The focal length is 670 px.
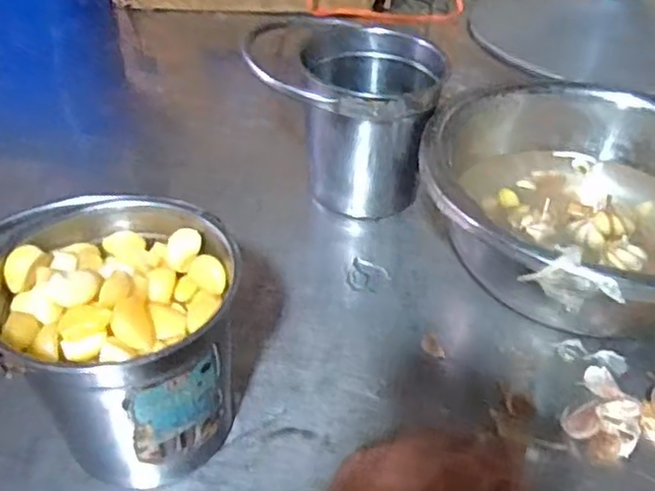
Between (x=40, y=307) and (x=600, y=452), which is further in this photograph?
(x=600, y=452)

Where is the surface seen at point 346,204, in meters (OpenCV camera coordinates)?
(0.019, -0.039, 0.642)

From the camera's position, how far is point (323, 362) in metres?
0.495

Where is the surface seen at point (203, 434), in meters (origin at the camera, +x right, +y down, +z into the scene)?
(-0.075, 0.115, 0.400)

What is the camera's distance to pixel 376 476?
1.036ft

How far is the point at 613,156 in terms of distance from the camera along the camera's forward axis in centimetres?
58.8

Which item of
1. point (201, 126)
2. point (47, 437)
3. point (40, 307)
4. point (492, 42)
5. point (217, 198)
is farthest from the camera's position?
point (492, 42)

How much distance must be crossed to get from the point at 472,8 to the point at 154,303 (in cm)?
81.3

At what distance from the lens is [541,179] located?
64.4 cm

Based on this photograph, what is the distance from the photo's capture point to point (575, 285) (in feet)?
1.414

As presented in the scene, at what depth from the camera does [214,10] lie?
1.002 metres

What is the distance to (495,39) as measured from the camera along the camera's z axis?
1.022 metres

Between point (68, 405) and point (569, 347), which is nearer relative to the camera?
point (68, 405)

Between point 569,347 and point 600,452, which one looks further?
point 569,347

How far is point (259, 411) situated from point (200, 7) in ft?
2.345

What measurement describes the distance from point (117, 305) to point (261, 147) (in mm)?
406

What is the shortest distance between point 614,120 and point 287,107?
352 millimetres

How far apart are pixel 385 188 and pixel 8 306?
35.1 cm

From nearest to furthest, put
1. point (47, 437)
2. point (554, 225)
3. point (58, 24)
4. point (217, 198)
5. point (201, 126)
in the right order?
point (47, 437)
point (554, 225)
point (217, 198)
point (201, 126)
point (58, 24)

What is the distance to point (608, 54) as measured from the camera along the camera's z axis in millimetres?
961

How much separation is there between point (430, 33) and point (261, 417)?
671 millimetres

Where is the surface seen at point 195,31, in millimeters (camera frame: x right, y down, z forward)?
(-173, -279, 907)

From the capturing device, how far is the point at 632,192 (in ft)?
2.039
